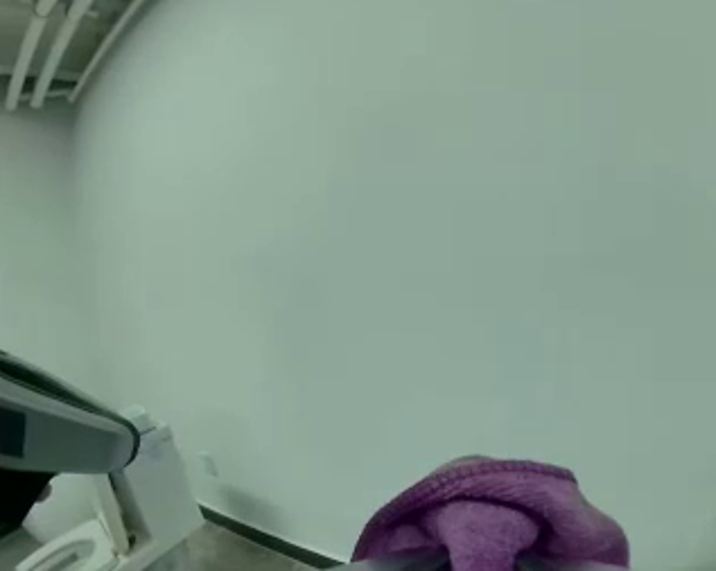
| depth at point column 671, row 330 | 0.463 m |
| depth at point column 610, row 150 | 0.535 m |
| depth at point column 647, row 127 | 0.490 m |
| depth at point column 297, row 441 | 1.079 m |
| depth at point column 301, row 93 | 0.984 m |
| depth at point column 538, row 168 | 0.623 m |
